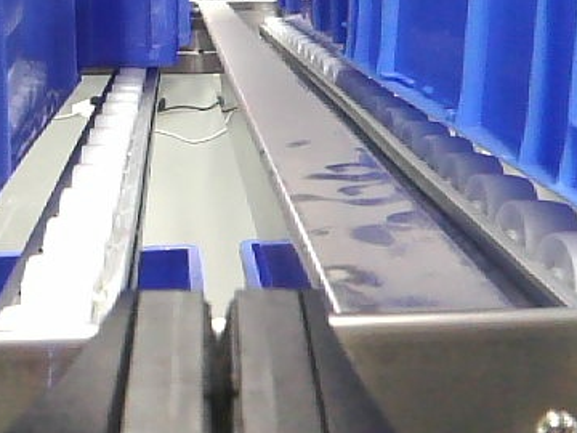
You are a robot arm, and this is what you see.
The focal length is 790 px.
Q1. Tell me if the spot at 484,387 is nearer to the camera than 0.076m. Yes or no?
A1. no

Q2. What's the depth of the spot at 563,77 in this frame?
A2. 0.274m

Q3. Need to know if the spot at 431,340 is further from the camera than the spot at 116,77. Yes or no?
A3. no

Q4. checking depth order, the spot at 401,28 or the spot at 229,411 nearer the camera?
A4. the spot at 229,411

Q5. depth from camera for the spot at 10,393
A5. 0.174m

